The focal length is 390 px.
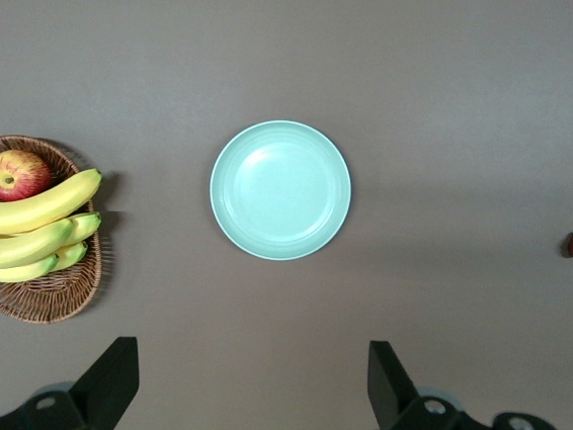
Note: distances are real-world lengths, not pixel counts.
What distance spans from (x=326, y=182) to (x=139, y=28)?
1.115ft

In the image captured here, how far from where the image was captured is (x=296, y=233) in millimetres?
582

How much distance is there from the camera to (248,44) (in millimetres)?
544

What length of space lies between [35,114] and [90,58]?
116 millimetres

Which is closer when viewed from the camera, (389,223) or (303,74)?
(303,74)

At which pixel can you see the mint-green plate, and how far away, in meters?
(281, 189), 0.573 meters

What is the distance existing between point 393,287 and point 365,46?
35.7 cm

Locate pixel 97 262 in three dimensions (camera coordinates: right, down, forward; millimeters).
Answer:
(-276, 70, 566)

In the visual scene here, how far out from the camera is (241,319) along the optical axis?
2.015 ft

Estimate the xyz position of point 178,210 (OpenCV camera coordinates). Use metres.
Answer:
(-0.162, -0.006, 0.584)

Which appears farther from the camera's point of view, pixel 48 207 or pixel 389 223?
pixel 389 223

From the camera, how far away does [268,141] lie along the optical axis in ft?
1.83

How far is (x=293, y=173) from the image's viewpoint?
22.41 inches

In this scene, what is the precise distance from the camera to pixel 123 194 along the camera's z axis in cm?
57.9

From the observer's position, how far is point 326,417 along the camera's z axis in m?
0.65

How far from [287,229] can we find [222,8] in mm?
322

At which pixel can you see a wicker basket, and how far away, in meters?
[43, 295], 0.592 meters

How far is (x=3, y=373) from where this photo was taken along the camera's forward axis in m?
0.63

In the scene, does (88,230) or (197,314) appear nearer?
(88,230)
